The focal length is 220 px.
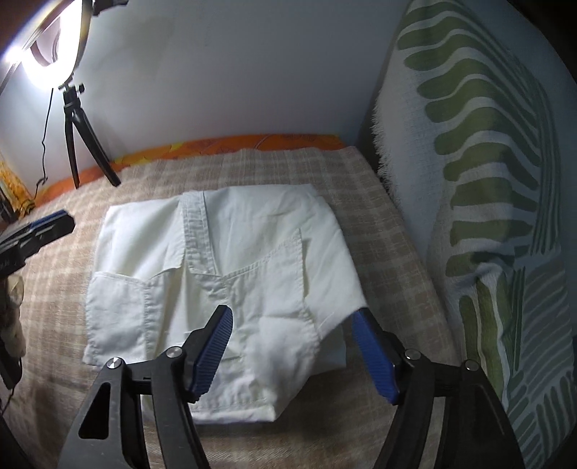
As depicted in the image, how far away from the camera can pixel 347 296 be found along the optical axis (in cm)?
15.0

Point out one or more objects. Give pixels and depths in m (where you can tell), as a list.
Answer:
- green-striped cushion (487,180)
- white shirt (220,274): 0.165 m
- ring light (47,47)

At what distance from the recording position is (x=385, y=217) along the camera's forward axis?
0.913ft

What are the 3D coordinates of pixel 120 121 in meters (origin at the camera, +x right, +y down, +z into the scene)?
(-0.316, -0.232, 0.270)

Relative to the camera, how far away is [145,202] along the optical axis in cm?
21.5

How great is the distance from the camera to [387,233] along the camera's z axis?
265 mm

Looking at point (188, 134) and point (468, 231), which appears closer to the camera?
point (468, 231)

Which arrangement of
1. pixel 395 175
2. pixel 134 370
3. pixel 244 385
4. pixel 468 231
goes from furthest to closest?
1. pixel 395 175
2. pixel 468 231
3. pixel 244 385
4. pixel 134 370

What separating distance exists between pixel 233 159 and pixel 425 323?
348 mm

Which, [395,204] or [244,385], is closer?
[244,385]

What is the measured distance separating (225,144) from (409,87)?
326 millimetres

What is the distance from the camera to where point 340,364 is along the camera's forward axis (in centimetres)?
17.0

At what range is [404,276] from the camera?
9.25 inches

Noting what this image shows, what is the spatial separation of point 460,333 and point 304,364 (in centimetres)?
22.3

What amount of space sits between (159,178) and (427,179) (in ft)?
1.351

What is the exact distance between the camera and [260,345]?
143 millimetres

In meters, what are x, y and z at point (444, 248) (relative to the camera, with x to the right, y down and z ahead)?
(0.217, 0.002, 0.259)

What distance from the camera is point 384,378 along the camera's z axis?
0.214ft
